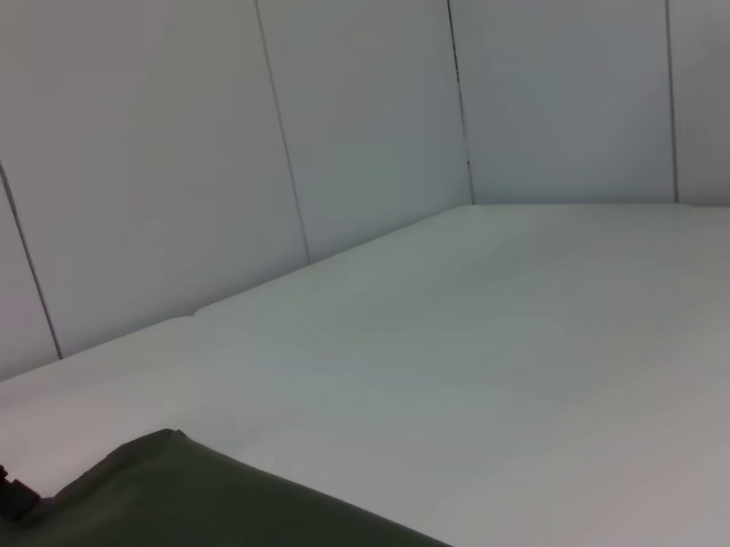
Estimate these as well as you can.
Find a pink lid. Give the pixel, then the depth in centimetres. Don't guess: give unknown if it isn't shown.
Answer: unknown
